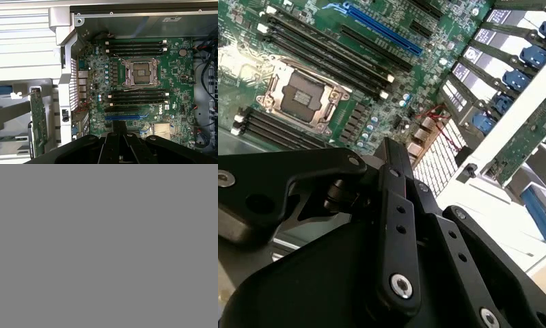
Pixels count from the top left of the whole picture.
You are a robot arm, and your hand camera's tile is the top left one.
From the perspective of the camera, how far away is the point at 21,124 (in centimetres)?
37.2

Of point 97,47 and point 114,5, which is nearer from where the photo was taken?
point 114,5

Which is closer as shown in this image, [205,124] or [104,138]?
[104,138]

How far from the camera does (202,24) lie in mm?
266

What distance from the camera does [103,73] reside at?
13.92 inches

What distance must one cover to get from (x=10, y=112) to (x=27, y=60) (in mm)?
152

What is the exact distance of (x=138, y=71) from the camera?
1.157ft

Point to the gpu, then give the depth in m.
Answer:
(37, 126), 0.313 m

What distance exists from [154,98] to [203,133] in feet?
0.549

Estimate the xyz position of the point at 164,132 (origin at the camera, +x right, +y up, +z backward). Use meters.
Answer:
(0.149, -0.130, -0.358)

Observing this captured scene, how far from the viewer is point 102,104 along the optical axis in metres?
0.357

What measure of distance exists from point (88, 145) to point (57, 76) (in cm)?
31.4

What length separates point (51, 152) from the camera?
8.8 centimetres

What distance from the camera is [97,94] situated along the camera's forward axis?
0.355m

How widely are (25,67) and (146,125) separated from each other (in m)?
0.371

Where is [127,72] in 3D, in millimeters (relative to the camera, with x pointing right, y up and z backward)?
(47, 27, -351)

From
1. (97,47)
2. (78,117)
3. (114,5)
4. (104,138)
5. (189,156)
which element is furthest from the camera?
(97,47)

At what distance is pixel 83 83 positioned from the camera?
327 millimetres
